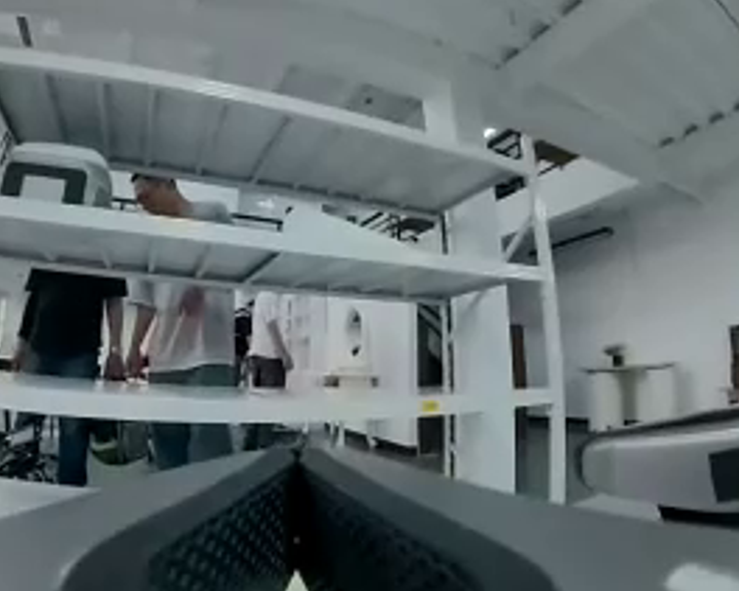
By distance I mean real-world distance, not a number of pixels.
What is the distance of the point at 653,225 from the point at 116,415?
542.5 cm

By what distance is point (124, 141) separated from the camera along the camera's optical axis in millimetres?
1234

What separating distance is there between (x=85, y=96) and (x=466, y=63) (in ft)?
6.836

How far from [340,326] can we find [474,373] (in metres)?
2.977

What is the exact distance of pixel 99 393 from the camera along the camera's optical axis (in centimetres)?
81.2

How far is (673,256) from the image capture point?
4.363m

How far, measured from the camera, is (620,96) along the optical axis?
2681 millimetres

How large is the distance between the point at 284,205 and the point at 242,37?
508.2cm

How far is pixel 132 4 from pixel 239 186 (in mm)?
1029

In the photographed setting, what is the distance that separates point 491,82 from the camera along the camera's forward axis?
2.381 metres

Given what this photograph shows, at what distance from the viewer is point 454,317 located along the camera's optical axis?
1.996 meters

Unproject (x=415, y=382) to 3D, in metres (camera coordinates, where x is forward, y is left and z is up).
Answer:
(3.846, -0.421, -0.778)

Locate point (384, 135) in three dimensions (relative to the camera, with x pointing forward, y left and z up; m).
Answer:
(1.274, -0.057, 0.495)

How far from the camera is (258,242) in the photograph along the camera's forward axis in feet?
3.292

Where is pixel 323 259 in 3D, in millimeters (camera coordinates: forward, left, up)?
(1118, 121, 96)

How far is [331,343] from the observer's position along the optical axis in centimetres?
485.4

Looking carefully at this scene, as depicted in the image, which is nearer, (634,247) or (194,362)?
(194,362)

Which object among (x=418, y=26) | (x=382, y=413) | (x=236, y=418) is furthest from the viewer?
(x=418, y=26)

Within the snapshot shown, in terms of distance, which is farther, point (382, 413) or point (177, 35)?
point (177, 35)

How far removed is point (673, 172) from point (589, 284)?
186.0 cm

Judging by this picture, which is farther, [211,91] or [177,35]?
[177,35]

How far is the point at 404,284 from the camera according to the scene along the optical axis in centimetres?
163.1

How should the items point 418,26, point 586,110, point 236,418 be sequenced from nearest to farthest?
point 236,418
point 418,26
point 586,110
